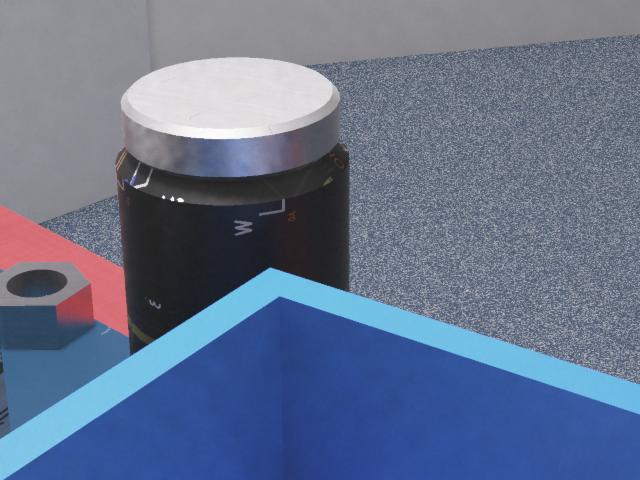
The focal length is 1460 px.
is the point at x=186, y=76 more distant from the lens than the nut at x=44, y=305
nope
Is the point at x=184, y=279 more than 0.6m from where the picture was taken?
nope
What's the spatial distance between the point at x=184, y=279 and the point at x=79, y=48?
Around 2.38m.
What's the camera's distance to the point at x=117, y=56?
That's 2.79m.
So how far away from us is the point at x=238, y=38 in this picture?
Maybe 3.52m.
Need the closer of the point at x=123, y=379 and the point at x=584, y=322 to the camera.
The point at x=123, y=379, by the look of it.
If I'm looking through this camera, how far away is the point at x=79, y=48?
Roughly 2.72m from the viewpoint.
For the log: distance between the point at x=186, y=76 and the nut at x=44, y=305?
Approximately 0.11m.
